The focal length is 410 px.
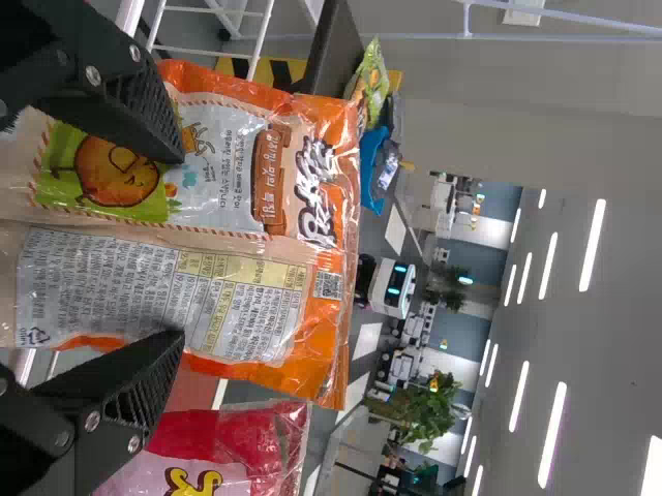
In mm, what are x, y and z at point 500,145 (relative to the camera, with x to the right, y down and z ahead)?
(680, -417, 1680)

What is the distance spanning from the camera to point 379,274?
4.658m

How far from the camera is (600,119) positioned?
4.364 feet

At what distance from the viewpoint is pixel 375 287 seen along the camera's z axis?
463.4 centimetres

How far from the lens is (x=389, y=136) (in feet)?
4.631

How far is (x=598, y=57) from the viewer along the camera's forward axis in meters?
1.283

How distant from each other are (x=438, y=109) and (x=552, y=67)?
0.394 metres

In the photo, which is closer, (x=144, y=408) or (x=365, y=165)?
(x=144, y=408)

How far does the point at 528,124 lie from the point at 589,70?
0.243 metres

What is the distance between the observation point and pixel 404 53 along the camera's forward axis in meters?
1.491

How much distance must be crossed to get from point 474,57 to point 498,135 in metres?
0.340

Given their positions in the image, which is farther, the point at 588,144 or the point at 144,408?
the point at 588,144

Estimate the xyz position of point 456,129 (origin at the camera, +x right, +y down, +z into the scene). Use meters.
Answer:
(0.490, -0.472, 1.648)

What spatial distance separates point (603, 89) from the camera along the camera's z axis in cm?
129.0

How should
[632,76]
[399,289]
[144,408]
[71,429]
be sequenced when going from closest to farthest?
[71,429], [144,408], [632,76], [399,289]

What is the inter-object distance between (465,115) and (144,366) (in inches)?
62.39

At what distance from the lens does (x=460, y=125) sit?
5.264ft
